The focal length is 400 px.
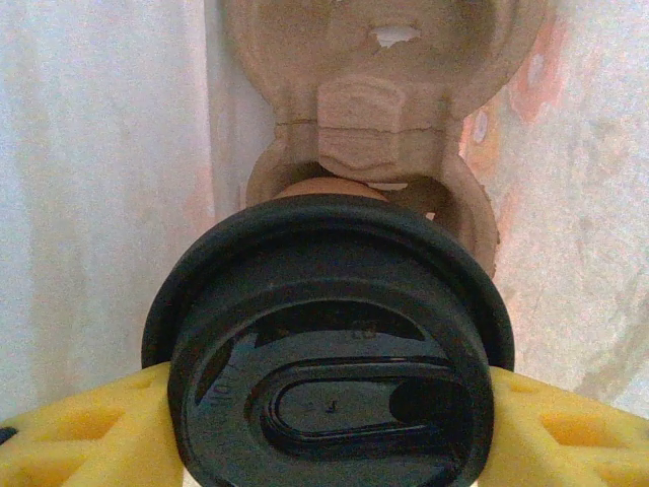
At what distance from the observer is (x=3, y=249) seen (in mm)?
178

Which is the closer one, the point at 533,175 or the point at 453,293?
the point at 453,293

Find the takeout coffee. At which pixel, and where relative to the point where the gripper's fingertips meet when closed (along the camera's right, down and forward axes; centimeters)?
[330, 334], offset (0.0, -1.8, -2.3)

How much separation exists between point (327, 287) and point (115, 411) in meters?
0.044

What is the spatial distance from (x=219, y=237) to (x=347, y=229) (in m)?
0.025

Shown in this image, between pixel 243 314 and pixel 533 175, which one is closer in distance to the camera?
pixel 243 314

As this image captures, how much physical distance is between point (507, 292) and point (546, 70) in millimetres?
73

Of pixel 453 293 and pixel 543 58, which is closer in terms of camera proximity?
pixel 453 293

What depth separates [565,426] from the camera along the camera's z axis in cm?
7.0

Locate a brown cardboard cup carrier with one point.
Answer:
(375, 132)

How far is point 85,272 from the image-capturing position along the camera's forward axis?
0.185m

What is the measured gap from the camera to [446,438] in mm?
78

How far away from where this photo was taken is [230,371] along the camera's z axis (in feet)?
0.234

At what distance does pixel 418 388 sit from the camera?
74 millimetres

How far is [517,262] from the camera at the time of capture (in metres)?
0.133

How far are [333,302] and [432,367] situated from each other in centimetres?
2.2

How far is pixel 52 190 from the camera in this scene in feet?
0.545

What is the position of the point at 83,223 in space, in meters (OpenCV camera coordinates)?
(-0.107, -0.009, 0.174)

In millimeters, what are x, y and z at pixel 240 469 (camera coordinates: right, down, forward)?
(-17, 46, 80)
